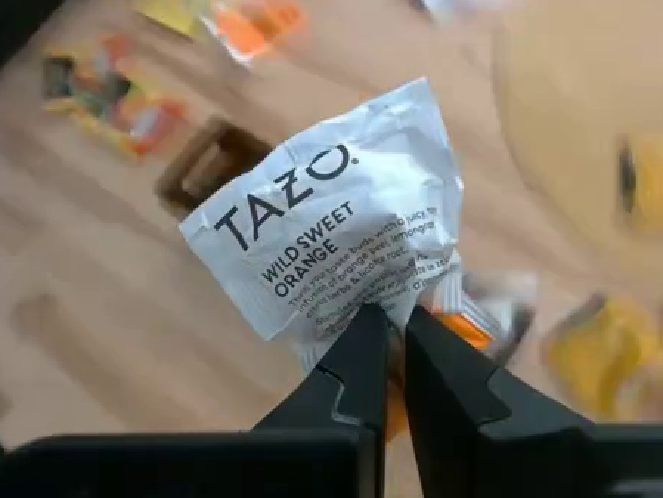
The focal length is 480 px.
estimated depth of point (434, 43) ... 0.392 meters.
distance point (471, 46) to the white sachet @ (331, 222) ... 0.344 meters.
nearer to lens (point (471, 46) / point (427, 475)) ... Point (427, 475).
